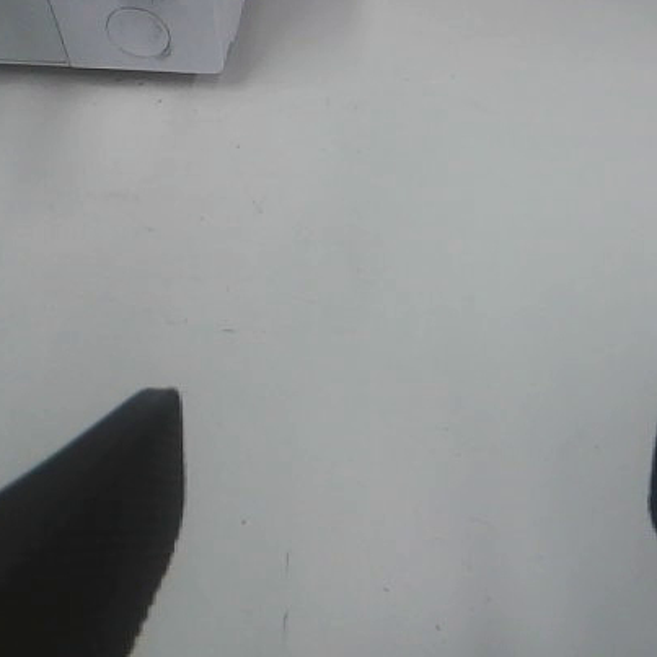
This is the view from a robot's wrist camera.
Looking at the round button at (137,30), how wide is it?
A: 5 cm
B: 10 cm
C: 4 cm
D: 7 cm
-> C
